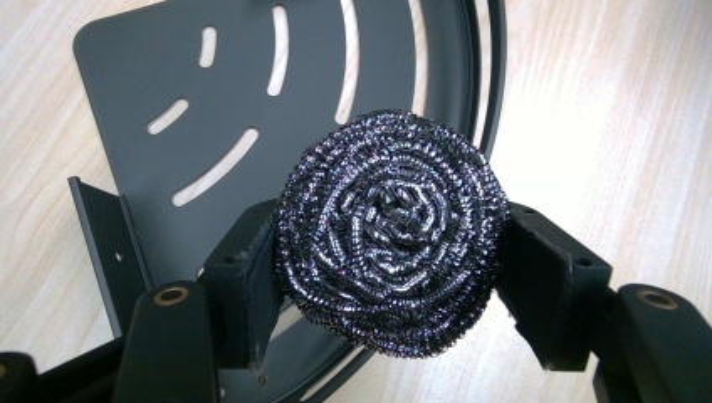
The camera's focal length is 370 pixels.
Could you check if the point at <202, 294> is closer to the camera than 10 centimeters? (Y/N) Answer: Y
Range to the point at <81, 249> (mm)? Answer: 178 millimeters
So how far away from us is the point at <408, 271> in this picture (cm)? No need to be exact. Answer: 8 centimeters
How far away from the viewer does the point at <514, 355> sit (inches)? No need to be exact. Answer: 7 inches
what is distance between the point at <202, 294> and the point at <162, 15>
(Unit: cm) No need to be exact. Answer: 20 centimeters
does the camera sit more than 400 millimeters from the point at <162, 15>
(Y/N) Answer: N
